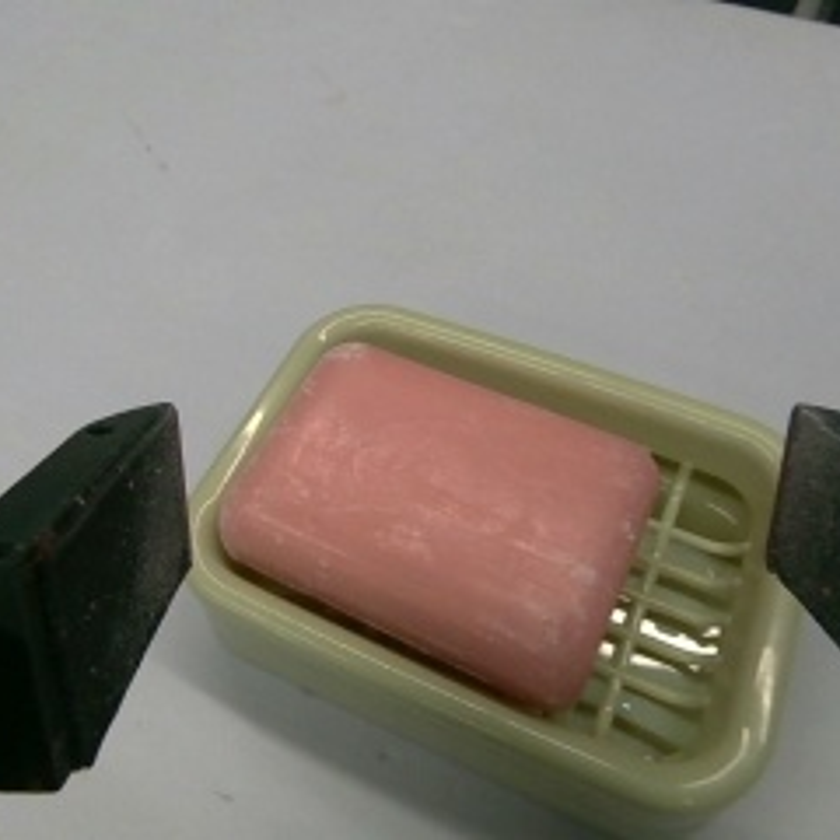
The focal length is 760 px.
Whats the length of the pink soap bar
74 mm
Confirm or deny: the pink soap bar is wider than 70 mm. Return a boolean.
false
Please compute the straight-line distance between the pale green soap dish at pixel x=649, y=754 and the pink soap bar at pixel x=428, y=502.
62 mm
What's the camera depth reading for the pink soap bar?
144 mm
